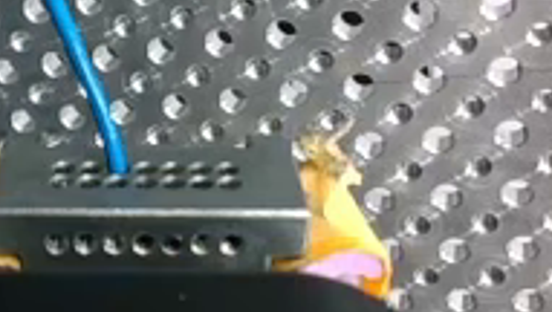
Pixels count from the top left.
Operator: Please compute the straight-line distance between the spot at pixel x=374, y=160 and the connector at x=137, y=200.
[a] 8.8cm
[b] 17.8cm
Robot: [b]
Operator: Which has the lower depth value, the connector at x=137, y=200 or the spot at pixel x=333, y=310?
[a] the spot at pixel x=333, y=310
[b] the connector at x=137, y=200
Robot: [a]
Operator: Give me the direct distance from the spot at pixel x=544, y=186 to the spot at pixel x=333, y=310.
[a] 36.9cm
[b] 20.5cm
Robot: [b]
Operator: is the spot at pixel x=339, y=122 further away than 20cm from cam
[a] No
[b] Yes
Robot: [b]
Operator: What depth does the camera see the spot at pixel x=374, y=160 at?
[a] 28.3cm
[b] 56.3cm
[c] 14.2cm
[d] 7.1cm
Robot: [a]
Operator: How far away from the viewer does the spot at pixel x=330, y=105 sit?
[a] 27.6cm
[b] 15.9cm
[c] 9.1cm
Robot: [a]
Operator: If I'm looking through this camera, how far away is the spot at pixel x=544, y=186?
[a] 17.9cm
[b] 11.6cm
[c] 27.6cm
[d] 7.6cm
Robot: [c]
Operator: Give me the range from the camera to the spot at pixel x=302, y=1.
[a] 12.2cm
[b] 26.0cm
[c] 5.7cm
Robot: [b]
